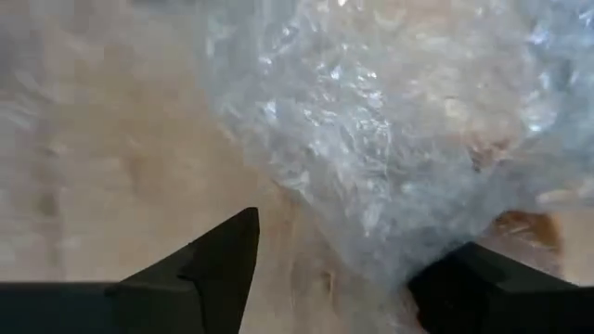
Query: How far does the camera sit from the spot at pixel x=51, y=55 in centimeters? Leave out the unit.
Result: 21.1
Query: The spot at pixel x=81, y=157 is how far from the spot at pixel x=51, y=55 in centimeters? Leave out the unit.
Result: 7.9
Query: How far off is the spot at pixel x=143, y=102 from whoever took this picture in centimeters? Leave out the unit.
Result: 21.1
Query: Depth of the spot at pixel x=238, y=192 from the viewer in centimeters? Leave out the unit.
Result: 20.6
Query: If you measured straight from the spot at pixel x=0, y=198 to the spot at pixel x=238, y=192 with a ruler, what would you get in centimeters? Leave out the unit.
Result: 15.1
Query: For the log: distance between the spot at pixel x=155, y=165 and the spot at pixel x=143, y=102 in centimeters? Leave out the unit.
Result: 4.7
Query: How far is the spot at pixel x=155, y=165 from me, looking through this camera in centimeters? Leave out the unit.
Result: 20.4
